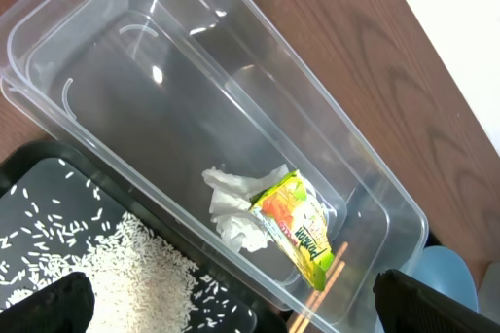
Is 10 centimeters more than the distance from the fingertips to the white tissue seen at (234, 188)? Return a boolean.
False
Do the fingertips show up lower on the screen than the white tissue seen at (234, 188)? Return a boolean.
True
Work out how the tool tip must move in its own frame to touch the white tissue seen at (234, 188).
Right: 0.3 centimeters, down: 6.0 centimeters and forward: 17.4 centimeters
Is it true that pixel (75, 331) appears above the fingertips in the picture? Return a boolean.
False
